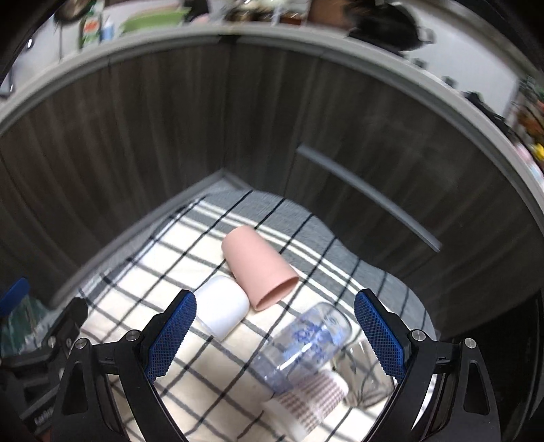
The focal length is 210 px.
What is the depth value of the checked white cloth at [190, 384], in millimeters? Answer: 208 mm
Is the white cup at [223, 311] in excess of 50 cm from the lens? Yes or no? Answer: No
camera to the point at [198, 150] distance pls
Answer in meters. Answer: 0.827 m
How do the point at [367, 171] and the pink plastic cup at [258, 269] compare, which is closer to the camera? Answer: The pink plastic cup at [258, 269]
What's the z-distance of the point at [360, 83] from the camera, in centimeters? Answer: 40.8 cm
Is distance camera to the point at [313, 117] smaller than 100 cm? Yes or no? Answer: Yes
